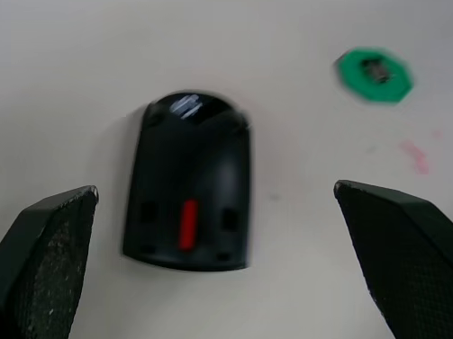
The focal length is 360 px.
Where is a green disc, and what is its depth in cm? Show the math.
Position in the image: (370, 72)
Endpoints: (344, 54), (405, 93)
Apparent size = √((405 − 344)² + (93 − 54)²) = 72 px
Actual size ≈ 4.5 cm
Distance from the camera = focal length × actual size ÷ apparent size = 360 × 4.5 ÷ 72 = 22.5 cm
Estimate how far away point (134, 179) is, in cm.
16.6
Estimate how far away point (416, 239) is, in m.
0.068
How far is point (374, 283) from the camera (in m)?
0.082
